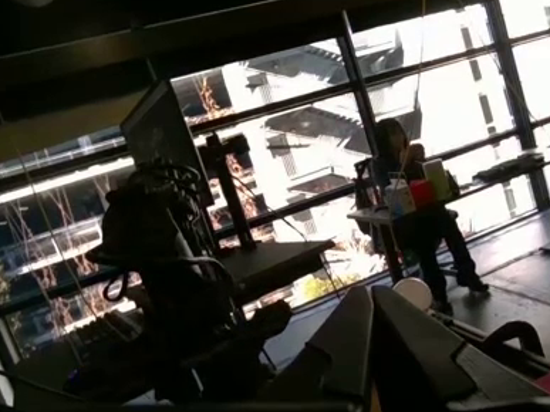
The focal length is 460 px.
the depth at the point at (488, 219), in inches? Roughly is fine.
Approximately 160 in.
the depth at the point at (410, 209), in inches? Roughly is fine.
Approximately 95 in.
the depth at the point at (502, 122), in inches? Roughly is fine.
Approximately 168 in.
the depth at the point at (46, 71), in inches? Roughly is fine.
Approximately 136 in.
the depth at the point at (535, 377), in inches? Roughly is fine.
Approximately 22 in.
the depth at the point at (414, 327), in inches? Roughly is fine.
Approximately 3 in.
